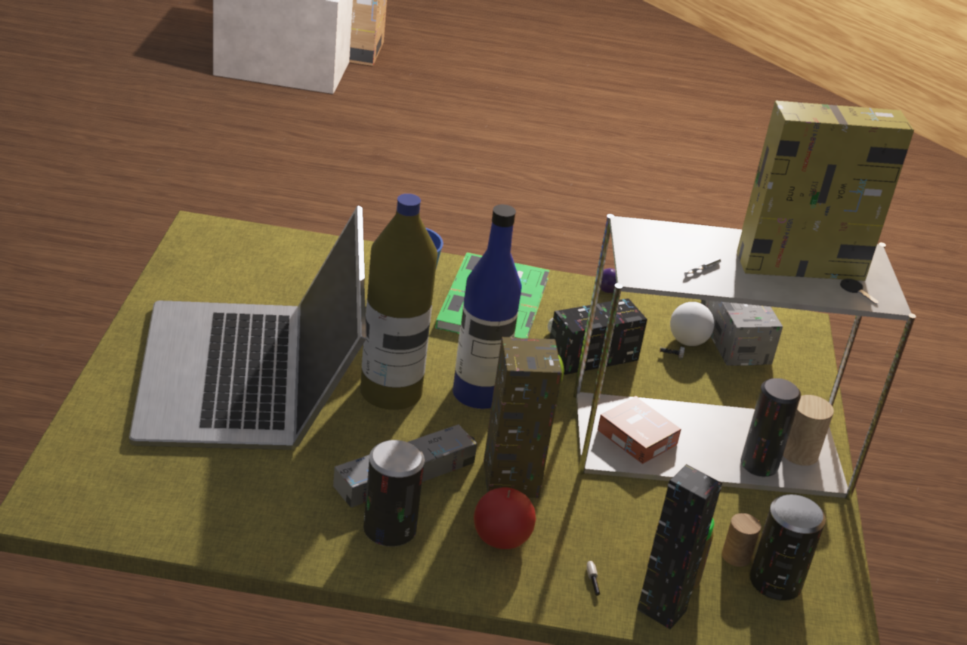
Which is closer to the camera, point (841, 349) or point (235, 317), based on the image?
point (235, 317)

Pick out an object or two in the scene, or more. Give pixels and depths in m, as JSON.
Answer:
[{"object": "plug", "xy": [593, 576], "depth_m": 1.680}, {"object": "bottle", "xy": [398, 310], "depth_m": 1.817}]

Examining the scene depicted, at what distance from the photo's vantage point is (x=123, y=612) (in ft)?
7.97

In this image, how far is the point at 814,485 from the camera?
6.133 ft

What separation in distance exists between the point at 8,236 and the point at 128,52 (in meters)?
1.09

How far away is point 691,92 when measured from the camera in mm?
4472

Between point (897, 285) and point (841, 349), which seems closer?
point (897, 285)

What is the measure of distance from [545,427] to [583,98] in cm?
275.7

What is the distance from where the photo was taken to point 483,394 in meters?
1.92

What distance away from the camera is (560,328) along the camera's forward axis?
6.597ft

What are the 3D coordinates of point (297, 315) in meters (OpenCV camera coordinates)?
(-0.276, -0.011, 2.050)

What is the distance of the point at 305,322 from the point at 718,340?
0.63 metres

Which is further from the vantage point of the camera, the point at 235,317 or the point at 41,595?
the point at 41,595

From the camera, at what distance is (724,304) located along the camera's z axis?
209.4 cm

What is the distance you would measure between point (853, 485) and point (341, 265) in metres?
0.76

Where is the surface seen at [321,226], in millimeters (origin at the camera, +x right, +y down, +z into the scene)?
(-416, -245, 3548)

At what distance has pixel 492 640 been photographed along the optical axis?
247.0cm

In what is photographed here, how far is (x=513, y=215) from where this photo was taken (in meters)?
1.79
